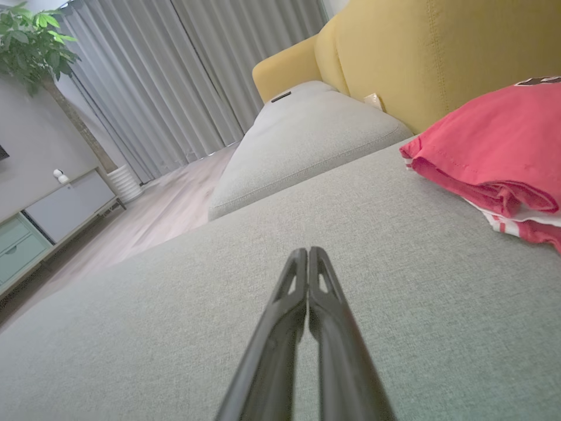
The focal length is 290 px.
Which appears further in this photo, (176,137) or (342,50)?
(176,137)

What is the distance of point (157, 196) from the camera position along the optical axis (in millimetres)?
3046

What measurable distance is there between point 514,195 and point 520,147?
0.137 ft

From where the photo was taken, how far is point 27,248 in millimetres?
2083

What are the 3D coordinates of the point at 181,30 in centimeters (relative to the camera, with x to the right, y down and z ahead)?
(-110.2, -201.0, 343.7)

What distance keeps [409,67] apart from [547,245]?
55.7 cm

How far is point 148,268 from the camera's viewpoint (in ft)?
1.431

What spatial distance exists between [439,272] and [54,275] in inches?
105.97

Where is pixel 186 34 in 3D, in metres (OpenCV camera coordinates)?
(-1.057, -1.979, 3.459)

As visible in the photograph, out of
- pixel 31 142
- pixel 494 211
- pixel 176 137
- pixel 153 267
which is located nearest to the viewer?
pixel 494 211

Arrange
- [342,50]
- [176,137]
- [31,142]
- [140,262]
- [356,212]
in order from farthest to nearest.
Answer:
[176,137] > [31,142] > [342,50] > [140,262] > [356,212]

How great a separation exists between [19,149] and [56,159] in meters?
0.345

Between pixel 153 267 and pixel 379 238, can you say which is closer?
pixel 379 238

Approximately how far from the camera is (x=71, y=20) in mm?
3356

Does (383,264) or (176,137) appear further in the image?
(176,137)

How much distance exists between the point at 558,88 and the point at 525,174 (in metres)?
0.123

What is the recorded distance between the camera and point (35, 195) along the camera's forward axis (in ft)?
8.635

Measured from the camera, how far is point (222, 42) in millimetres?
3496

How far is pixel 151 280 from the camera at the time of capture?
0.385 m

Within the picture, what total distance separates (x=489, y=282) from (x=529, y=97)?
0.176m

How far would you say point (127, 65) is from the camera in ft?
11.744

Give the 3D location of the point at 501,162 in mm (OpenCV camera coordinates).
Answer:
(166, -37, 203)

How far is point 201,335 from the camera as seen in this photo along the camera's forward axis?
25.2 centimetres
